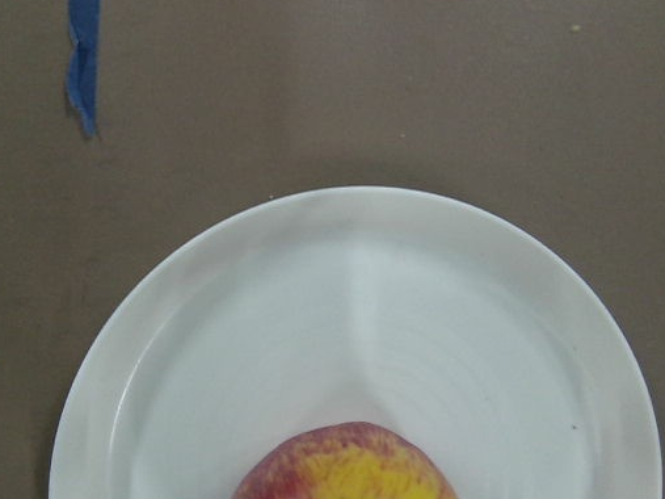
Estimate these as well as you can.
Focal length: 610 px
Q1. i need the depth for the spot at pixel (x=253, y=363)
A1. ~0.19 metres

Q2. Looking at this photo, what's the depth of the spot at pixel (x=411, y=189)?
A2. ~0.20 metres

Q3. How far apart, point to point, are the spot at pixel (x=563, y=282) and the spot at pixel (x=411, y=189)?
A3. ~0.05 metres

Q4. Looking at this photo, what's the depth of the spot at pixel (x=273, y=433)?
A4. ~0.19 metres

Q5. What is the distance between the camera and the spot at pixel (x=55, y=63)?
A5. ~0.19 metres

